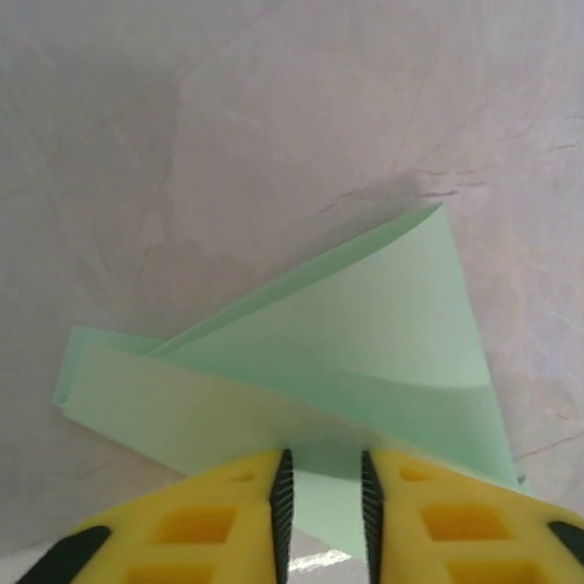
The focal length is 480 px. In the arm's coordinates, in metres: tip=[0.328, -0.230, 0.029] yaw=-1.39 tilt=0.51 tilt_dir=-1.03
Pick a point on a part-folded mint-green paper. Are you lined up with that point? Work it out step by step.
Part-folded mint-green paper: pixel (355, 353)
Going straight down, the gripper lands at: (306, 450)
Error right in the picture ≈ 0.012 m
Error up in the picture ≈ 0.019 m
Picture right, in the arm's axes = (cos(yaw), sin(yaw)) = (cos(-1.39), sin(-1.39)) = (0.180, -0.984)
Picture up, in the arm's axes = (-sin(yaw), cos(yaw)) = (0.984, 0.180)
Move = error right · picture right + error up · picture up = 0.012 · (0.180, -0.984) + 0.019 · (0.984, 0.180) = (0.021, -0.008) m
Goal = tip + move = (0.328, -0.230) + (0.021, -0.008) = (0.349, -0.238) m
Length of the move = √(0.021² + (-0.008)²) = 0.022 m
Lined up (within 0.02 m)? 0.022 ≥ 0.02, so no
